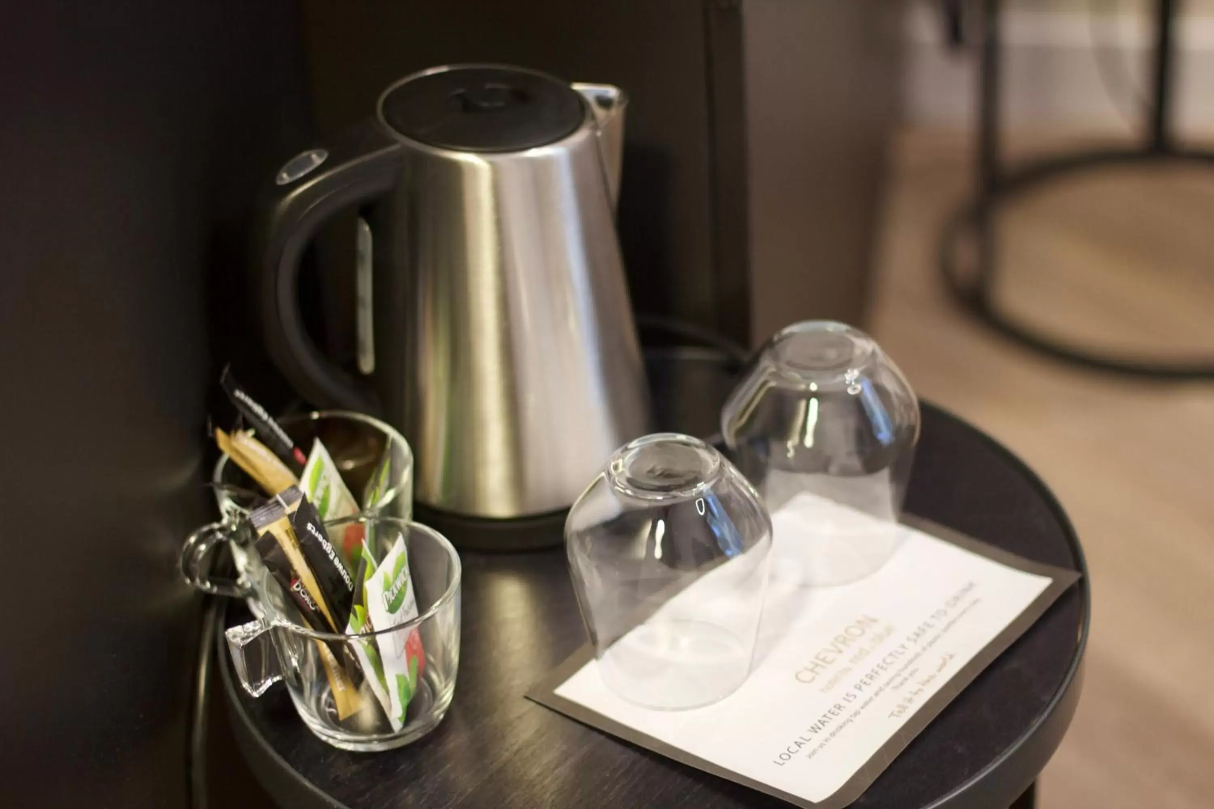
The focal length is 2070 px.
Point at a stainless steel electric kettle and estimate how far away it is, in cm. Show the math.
Pixel: (475, 283)
Edges: (431, 72), (522, 515)
Size in pixels = √((522 - 431)² + (515 - 72)²) = 452 px
Physical size ≈ 19.6 cm
Depth = focal length · physical size / size in pixels = 2070 · 19.6 / 452 = 89.8 cm
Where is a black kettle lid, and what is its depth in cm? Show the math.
Pixel: (482, 108)
Edges: (380, 106), (584, 111)
Size in pixels = √((584 - 380)² + (111 - 106)²) = 204 px
Physical size ≈ 8.8 cm
Depth = focal length · physical size / size in pixels = 2070 · 8.8 / 204 = 89.3 cm
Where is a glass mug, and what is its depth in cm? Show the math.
Pixel: (243, 492)
Edges: (180, 563), (398, 432)
Size in pixels = √((398 - 180)² + (563 - 432)²) = 254 px
Physical size ≈ 11.0 cm
Depth = focal length · physical size / size in pixels = 2070 · 11.0 / 254 = 89.6 cm
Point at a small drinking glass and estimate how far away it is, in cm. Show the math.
Pixel: (669, 571)
Edges: (662, 433), (679, 707)
Size in pixels = √((679 - 662)² + (707 - 433)²) = 275 px
Physical size ≈ 11.3 cm
Depth = focal length · physical size / size in pixels = 2070 · 11.3 / 275 = 85.1 cm
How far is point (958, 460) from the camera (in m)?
0.981
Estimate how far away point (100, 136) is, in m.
0.808
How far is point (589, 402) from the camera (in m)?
0.908
